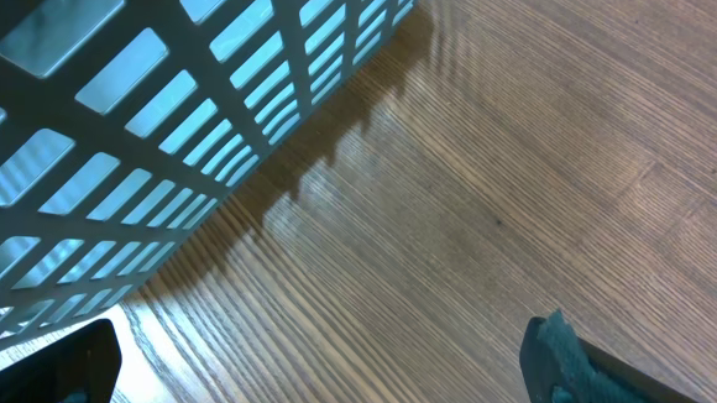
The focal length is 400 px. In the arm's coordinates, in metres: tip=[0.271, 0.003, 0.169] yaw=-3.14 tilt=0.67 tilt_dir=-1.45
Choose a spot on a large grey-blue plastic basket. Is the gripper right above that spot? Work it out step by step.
Large grey-blue plastic basket: at (121, 87)
Going straight down, the gripper lands at: (343, 306)
Error right in the picture ≈ -0.056 m
Error up in the picture ≈ 0.067 m
Picture right, in the arm's axes = (cos(yaw), sin(yaw)) = (cos(-3.14), sin(-3.14)) = (-1.000, -0.002)
Picture up, in the arm's axes = (-sin(yaw), cos(yaw)) = (0.002, -1.000)
Move = error right × picture right + error up × picture up = -0.056 × (-1.000, -0.002) + 0.067 × (0.002, -1.000) = (0.056, -0.067) m
Target = tip + move = (0.271, 0.003) + (0.056, -0.067) = (0.327, -0.064) m
Length of the move = √(0.056² + (-0.067)²) = 0.087 m
Lined up (within 0.02 m)? 0.087 ≥ 0.02, so no
